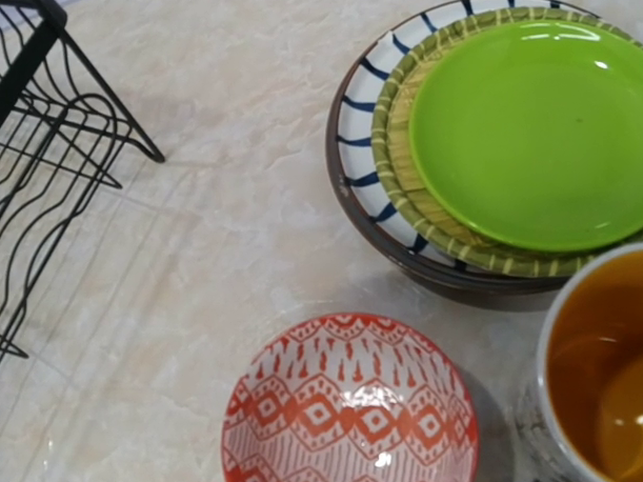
Is the camera closer to pixel (463, 375) than to pixel (317, 207)? Reply YES or NO. YES
Compute the norm of the vector from pixel (485, 459) to pixel (261, 107). Answer in cm. Just the number. 27.9
Which is nearest the camera out of pixel (299, 316) and pixel (585, 145)? pixel (585, 145)
